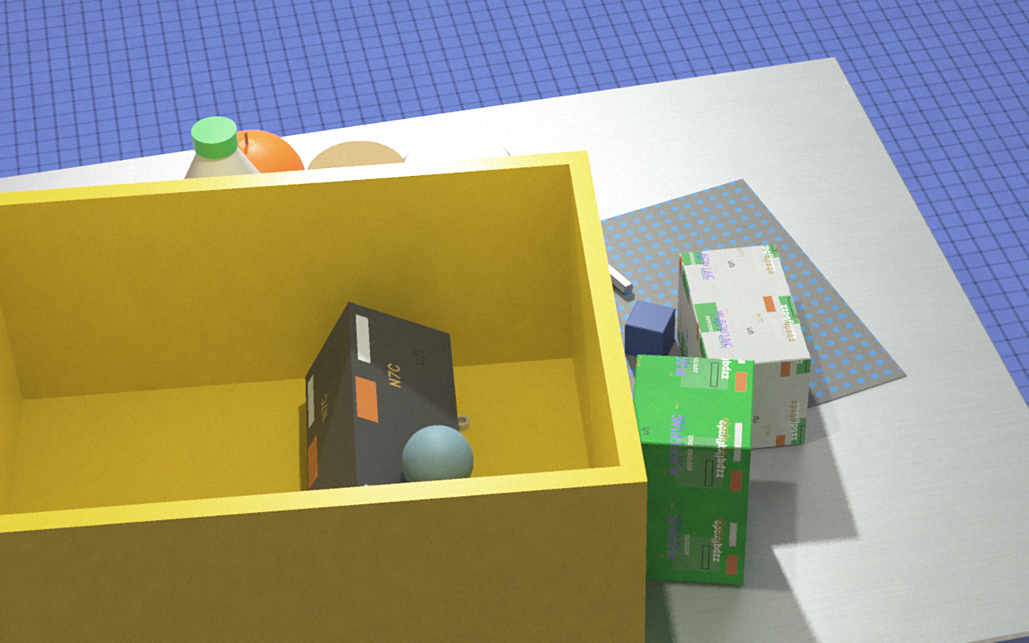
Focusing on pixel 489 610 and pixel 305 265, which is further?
pixel 305 265

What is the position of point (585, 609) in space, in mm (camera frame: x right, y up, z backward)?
(41, -165, -1319)

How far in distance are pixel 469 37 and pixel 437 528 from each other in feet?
6.299

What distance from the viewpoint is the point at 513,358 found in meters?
1.574

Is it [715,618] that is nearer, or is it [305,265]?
[715,618]

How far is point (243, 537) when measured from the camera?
1.256 metres

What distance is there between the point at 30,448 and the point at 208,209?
208mm

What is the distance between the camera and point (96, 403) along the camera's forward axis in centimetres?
155.7

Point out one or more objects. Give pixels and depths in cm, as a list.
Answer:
- ball (437, 456): 135.2 cm

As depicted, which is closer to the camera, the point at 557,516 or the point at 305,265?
the point at 557,516

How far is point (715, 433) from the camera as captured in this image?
1355 mm

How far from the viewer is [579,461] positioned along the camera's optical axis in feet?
4.931

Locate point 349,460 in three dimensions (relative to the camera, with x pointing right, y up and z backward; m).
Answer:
(-0.099, -0.084, -1.384)

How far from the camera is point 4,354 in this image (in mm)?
1505

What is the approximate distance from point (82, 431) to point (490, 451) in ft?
0.898

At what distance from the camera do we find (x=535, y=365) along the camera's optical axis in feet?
5.165

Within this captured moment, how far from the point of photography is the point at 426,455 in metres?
1.353

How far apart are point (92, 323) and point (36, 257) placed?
0.065m
